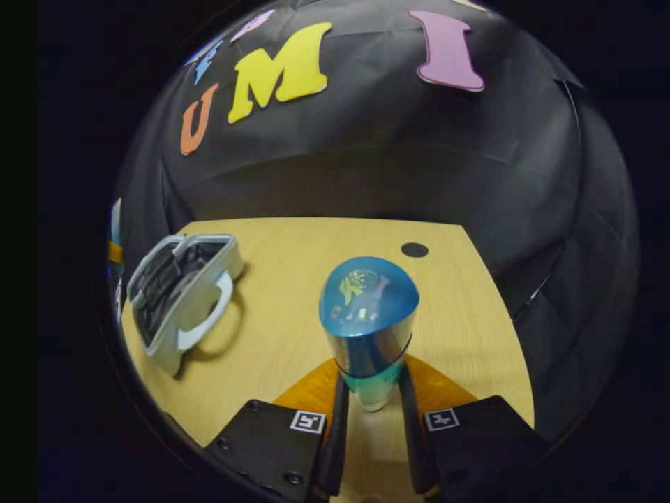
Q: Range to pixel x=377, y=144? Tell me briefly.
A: The camera is separated from pixel x=377, y=144 by 52.1 cm.
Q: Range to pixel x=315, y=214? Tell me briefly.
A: The camera is separated from pixel x=315, y=214 by 69.0 cm.
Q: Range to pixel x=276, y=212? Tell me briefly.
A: The camera is separated from pixel x=276, y=212 by 71.7 cm.
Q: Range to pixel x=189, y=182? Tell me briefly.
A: The camera is separated from pixel x=189, y=182 by 66.0 cm.
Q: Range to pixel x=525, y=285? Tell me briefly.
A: The camera is separated from pixel x=525, y=285 by 63.6 cm.
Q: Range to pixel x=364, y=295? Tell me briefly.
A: The camera is separated from pixel x=364, y=295 by 7.6 cm.
